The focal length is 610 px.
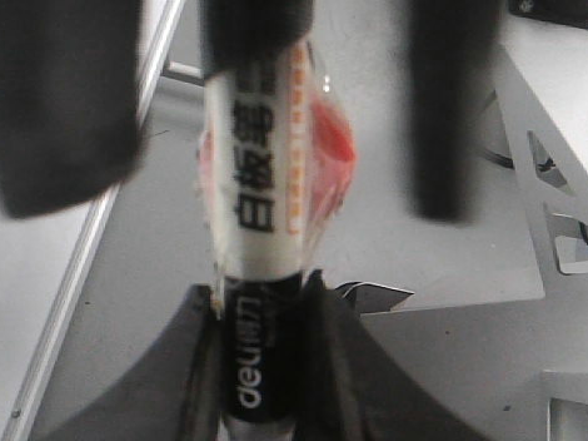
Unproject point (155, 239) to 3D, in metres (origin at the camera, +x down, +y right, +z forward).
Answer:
(0.036, -0.256, 1.129)

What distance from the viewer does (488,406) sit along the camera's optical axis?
598 mm

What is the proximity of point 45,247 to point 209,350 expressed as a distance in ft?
0.979

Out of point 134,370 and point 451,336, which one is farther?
point 451,336

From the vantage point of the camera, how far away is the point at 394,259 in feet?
3.867

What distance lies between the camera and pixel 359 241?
1.182m

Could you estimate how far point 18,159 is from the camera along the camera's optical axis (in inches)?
4.15

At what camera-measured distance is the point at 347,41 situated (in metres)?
1.358

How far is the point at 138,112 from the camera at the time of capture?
0.397ft

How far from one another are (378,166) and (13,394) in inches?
38.65

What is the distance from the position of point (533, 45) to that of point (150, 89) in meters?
0.264

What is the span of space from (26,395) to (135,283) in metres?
0.754

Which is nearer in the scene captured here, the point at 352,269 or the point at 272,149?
the point at 272,149

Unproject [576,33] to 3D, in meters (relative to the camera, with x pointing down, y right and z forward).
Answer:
(-0.126, 0.189, 0.418)

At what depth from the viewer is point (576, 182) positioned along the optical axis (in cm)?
44.0

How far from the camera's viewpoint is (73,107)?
0.281 ft

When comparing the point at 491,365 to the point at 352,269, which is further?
the point at 352,269

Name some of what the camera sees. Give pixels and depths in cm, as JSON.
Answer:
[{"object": "marker", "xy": [263, 222], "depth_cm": 10.0}]
